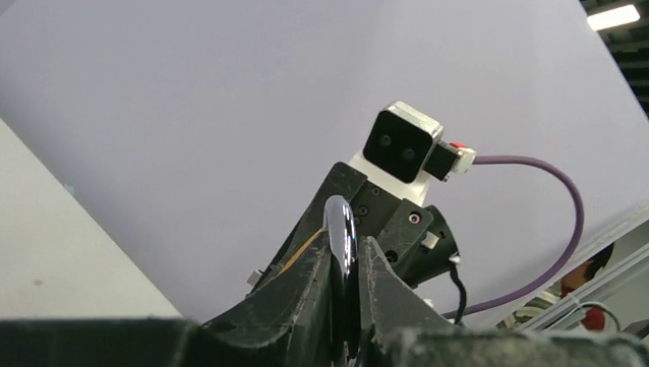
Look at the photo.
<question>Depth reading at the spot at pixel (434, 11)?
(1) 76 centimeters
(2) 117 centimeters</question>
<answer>(1)</answer>
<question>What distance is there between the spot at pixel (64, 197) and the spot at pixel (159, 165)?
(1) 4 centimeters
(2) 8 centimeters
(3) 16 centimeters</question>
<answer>(3)</answer>
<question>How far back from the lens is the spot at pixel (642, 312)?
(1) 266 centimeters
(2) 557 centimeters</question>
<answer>(1)</answer>
